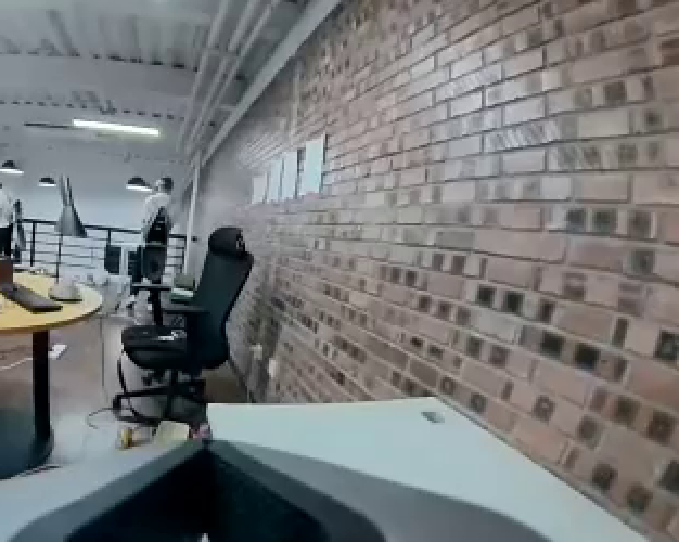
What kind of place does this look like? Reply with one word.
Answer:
Office
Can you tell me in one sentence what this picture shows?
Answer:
It shows an indoor workspace with a long brick wall, a black wheeled chair, a round table, a white tabletop in front and people in the background.
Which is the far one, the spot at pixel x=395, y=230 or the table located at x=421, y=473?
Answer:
the spot at pixel x=395, y=230
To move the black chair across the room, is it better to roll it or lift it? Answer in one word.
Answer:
Roll
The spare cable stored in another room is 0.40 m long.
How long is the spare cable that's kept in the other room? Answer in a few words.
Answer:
0.40 m
